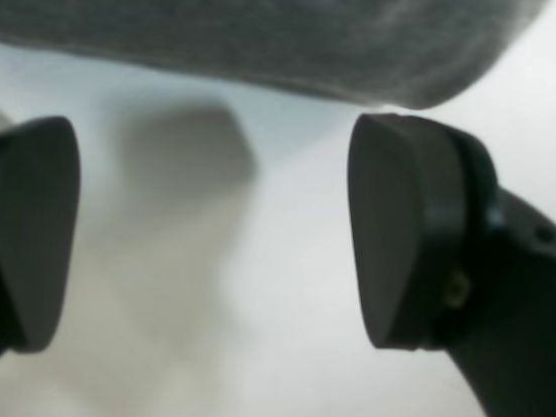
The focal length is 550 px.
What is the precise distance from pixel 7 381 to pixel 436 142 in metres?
0.121

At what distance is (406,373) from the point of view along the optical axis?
0.551 feet

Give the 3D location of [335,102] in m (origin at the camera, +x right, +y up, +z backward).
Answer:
(0.016, 0.030, -0.158)

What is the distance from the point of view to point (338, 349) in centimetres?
16.2

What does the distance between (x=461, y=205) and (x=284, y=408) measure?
10.1 centimetres

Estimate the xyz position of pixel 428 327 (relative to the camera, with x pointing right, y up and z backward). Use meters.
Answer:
(0.023, -0.018, -0.087)

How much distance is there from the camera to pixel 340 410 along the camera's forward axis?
0.162m

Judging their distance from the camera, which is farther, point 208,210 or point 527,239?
point 208,210

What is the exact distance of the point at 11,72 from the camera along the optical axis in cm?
13.4

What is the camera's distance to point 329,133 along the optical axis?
0.518 feet

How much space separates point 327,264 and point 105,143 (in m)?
0.071

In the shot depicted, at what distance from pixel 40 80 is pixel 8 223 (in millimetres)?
71

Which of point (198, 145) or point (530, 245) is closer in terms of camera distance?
point (530, 245)

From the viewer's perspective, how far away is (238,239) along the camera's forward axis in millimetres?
153

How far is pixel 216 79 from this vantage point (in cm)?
14.9

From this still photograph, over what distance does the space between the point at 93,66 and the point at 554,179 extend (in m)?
0.145

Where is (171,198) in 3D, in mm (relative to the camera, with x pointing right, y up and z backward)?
(-30, 3, -148)

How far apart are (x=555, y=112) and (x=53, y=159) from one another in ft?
0.510

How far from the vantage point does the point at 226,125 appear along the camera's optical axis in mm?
151

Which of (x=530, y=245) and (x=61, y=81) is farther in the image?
(x=61, y=81)

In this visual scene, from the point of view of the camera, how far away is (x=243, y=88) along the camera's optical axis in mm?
151
